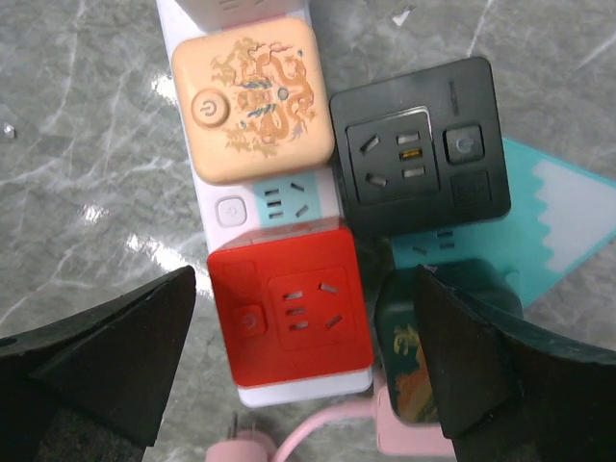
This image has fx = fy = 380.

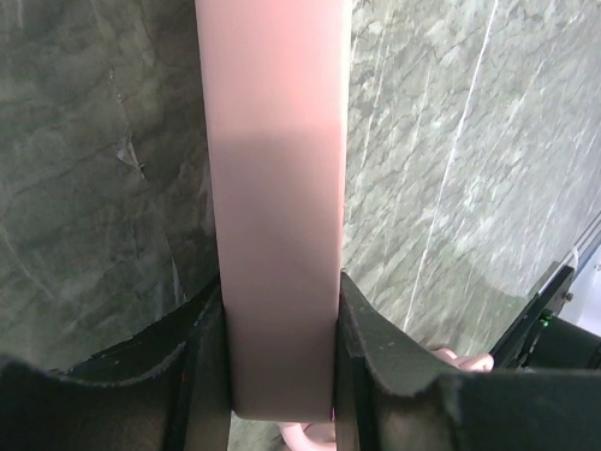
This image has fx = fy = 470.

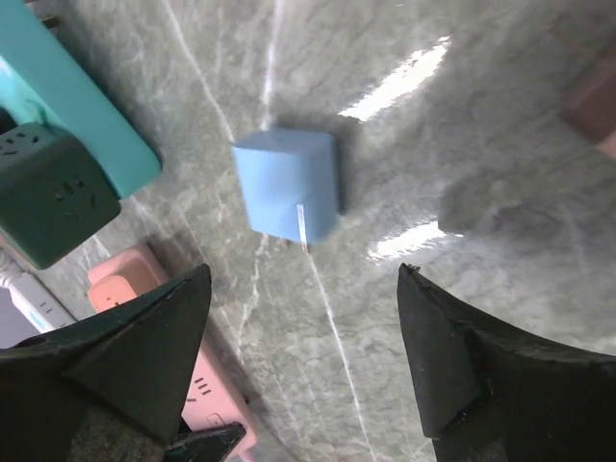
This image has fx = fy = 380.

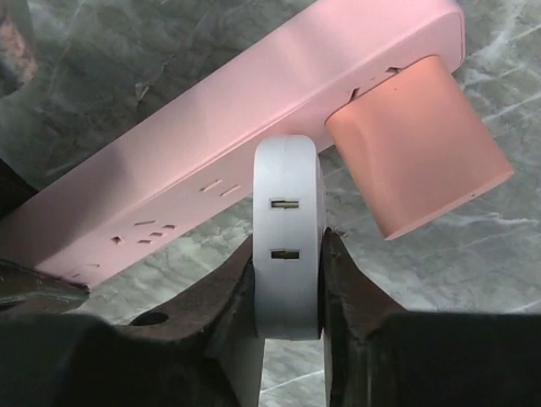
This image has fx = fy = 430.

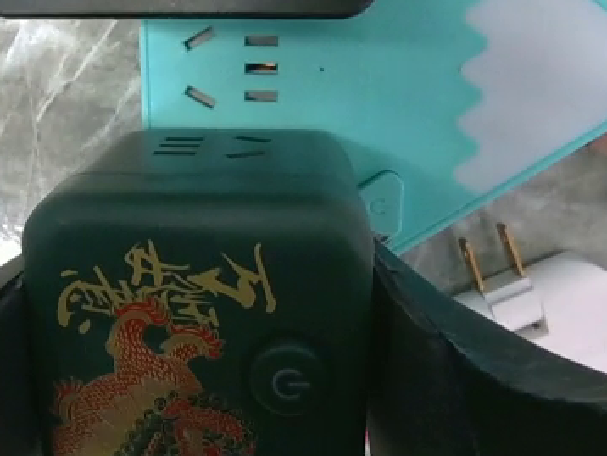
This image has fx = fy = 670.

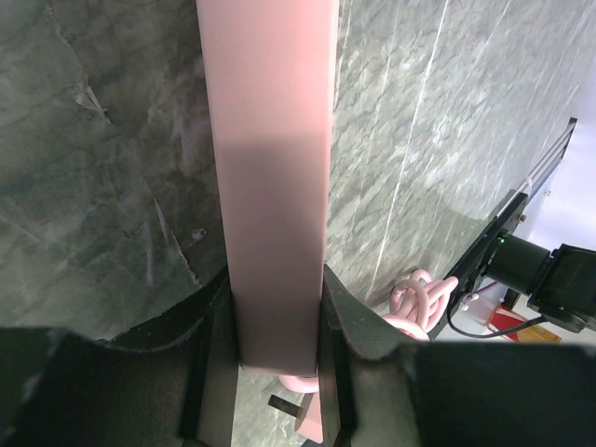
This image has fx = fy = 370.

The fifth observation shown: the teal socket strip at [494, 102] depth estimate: 15 centimetres.
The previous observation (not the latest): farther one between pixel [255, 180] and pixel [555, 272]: Pixel [555, 272].
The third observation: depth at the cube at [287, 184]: 15 centimetres.
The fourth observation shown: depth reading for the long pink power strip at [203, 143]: 13 centimetres.
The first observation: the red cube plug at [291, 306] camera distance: 15 centimetres.
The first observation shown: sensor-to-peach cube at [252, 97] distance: 14 centimetres.
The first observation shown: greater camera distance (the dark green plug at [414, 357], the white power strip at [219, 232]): The white power strip.
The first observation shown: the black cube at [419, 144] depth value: 14 centimetres.
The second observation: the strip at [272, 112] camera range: 9 centimetres.
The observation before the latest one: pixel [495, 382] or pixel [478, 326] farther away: Pixel [478, 326].
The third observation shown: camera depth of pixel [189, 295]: 13 centimetres.
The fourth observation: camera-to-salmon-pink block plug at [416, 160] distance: 12 centimetres.
